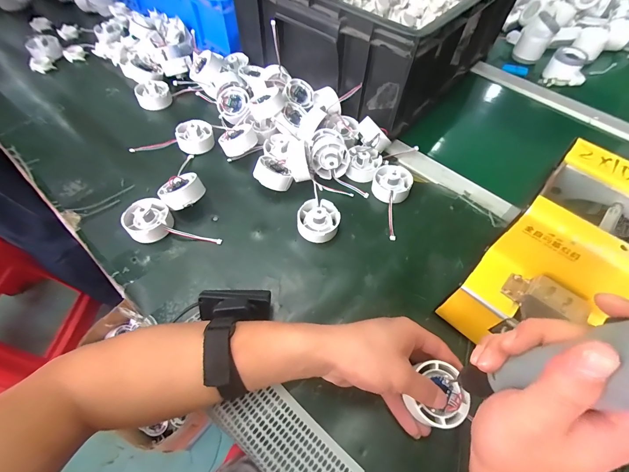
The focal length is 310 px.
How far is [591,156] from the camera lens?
29.1cm

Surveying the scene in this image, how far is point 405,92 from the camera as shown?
44.0 centimetres

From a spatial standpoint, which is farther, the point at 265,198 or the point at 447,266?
the point at 265,198

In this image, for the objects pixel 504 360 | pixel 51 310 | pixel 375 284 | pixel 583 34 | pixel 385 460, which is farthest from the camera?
pixel 51 310

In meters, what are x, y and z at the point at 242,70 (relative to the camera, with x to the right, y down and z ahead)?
(-0.129, -0.294, 0.553)

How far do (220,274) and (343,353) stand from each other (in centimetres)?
19.0

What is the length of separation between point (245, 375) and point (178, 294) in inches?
5.89

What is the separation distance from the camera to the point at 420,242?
0.403 m

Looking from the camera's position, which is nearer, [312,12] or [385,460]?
[385,460]

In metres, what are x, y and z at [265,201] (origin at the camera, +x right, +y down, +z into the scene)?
(-0.069, -0.049, 0.435)

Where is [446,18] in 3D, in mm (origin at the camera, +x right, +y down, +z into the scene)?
(167, -275, 393)

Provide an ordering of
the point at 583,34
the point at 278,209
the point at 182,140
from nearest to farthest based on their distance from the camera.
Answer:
1. the point at 278,209
2. the point at 182,140
3. the point at 583,34

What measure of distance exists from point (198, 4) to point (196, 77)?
0.153 metres

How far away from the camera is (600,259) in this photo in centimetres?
23.9

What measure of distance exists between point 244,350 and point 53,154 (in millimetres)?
494

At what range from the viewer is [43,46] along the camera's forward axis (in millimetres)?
603

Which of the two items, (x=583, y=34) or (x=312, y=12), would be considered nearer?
(x=312, y=12)

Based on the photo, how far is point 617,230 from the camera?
299mm

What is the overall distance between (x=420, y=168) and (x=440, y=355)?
0.291m

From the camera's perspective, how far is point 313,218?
0.399m

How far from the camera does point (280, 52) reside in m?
0.517

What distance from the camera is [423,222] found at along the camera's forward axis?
1.396 feet

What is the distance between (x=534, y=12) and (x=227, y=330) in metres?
0.938
